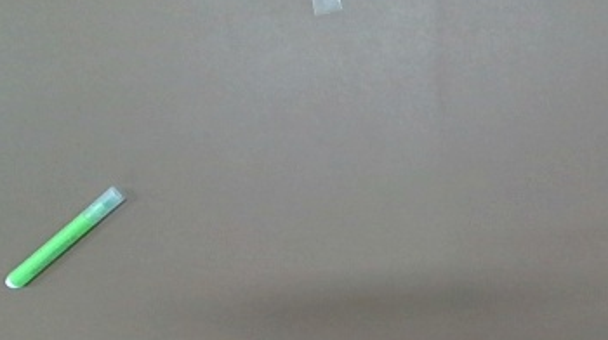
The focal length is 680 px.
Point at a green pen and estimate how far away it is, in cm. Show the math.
Position in the image: (66, 238)
Edge pixels: (9, 287), (119, 191)
Span in the image = sqrt((119 - 9)^2 + (287 - 191)^2) = 146 px
Actual span ≈ 13.7 cm
Depth = focal length * actual span / span in the image = 680 * 13.7 / 146 = 63.8 cm
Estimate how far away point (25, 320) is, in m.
0.622
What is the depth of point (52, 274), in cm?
61.5
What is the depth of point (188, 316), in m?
0.619
